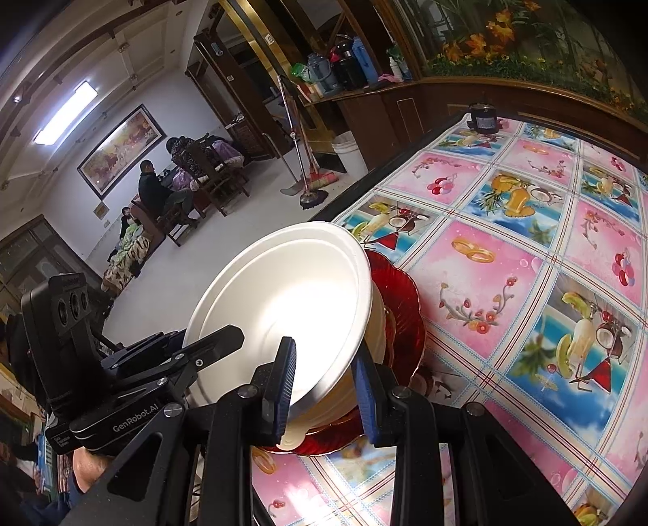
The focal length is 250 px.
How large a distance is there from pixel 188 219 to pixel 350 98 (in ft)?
9.182

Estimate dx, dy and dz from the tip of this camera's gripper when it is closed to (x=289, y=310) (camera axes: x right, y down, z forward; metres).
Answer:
(-0.026, -0.011, 0.072)

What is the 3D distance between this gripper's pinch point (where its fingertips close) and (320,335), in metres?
0.044

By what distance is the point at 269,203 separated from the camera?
247.9 cm

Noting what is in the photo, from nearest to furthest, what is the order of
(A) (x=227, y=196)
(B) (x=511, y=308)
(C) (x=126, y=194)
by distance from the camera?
1. (B) (x=511, y=308)
2. (A) (x=227, y=196)
3. (C) (x=126, y=194)

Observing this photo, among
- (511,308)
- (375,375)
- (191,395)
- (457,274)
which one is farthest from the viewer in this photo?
(457,274)

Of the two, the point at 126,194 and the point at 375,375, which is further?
the point at 126,194

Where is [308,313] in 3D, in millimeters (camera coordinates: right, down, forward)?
(-9, 26, 190)

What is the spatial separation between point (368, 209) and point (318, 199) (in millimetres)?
1716

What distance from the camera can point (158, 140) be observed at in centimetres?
341.2

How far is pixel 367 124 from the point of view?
1.366 metres

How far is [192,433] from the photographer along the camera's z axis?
0.062 metres

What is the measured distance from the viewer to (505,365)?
0.500 feet

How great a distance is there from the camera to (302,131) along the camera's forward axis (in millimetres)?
1926

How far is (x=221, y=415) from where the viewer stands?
0.209ft

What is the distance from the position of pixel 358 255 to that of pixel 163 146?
5.135 meters

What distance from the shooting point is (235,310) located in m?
0.202

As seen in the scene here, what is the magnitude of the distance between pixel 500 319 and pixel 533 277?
0.204 feet

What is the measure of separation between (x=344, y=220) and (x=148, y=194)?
376.5 centimetres

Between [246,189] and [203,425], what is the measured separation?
3.442m

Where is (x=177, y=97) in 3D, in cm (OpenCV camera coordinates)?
(-268.1, -343.8, 315.6)

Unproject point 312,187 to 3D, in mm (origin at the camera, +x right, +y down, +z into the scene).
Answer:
(-67, -844, 2166)

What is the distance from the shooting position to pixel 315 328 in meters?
0.179

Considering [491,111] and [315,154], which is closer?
[491,111]

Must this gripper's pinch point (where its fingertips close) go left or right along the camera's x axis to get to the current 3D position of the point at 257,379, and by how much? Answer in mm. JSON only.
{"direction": "left", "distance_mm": 25}

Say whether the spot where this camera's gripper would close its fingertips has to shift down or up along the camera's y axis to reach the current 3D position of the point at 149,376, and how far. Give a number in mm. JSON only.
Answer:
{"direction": "down", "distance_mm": 22}

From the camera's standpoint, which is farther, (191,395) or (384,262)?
(384,262)
